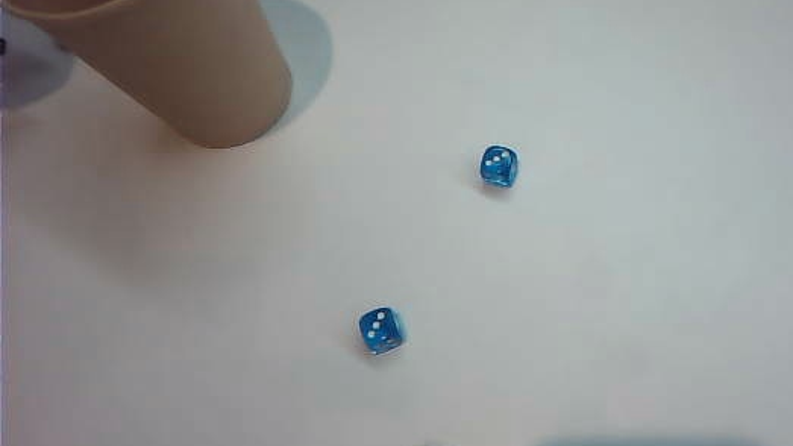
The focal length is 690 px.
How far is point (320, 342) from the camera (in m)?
0.245
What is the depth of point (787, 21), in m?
0.282
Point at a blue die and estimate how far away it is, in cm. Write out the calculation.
Location: (382, 329)
Edge pixels: (375, 309), (389, 349)
Size in pixels = √((389 - 375)² + (349 - 309)²) = 42 px
Real size ≈ 1.5 cm
Depth = focal length × real size / size in pixels = 690 × 1.5 / 42 = 24.6 cm
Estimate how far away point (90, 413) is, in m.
0.244
